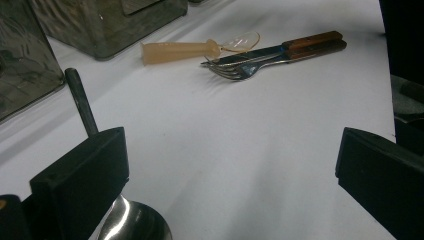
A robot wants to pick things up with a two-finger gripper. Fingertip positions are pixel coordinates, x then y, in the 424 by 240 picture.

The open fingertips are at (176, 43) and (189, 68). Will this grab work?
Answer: Yes

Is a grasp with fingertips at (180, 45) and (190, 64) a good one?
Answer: Yes

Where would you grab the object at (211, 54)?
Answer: [[175, 40], [192, 72]]

